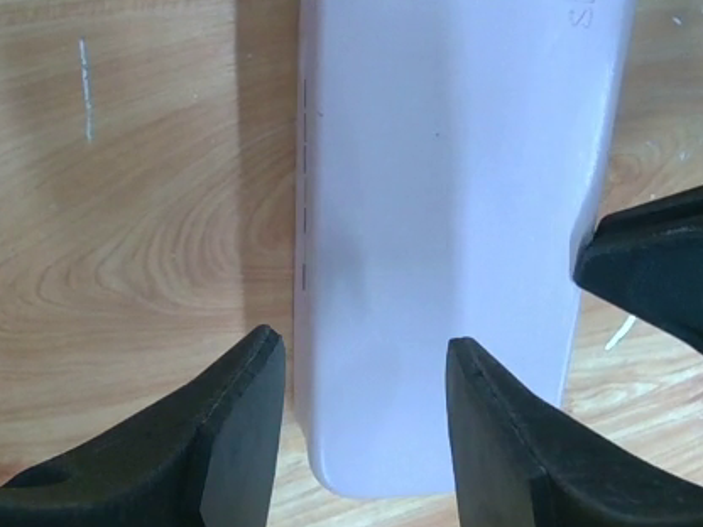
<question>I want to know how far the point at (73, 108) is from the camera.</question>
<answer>Roughly 6in.</answer>
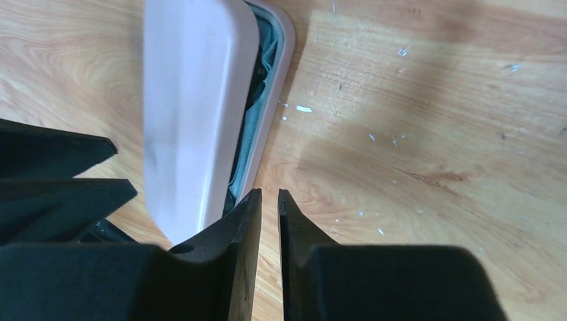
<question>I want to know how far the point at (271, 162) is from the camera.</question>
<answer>Roughly 7in.</answer>
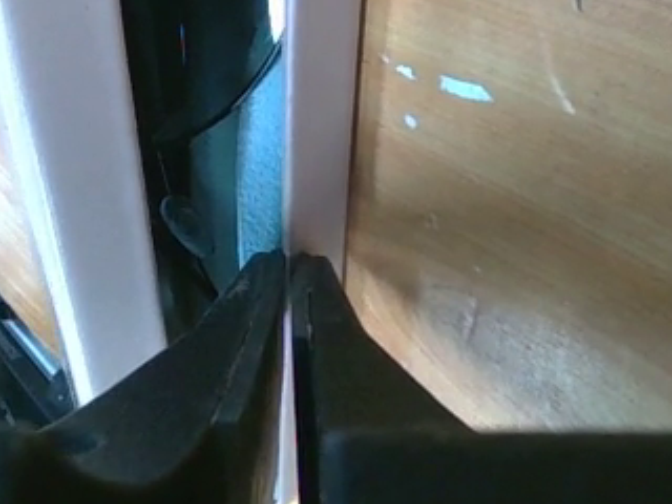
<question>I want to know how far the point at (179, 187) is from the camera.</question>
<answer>Roughly 6in.</answer>
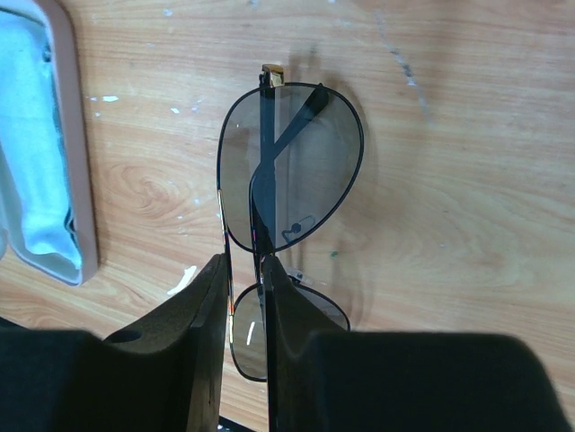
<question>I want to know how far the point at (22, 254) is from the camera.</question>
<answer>Roughly 10in.</answer>
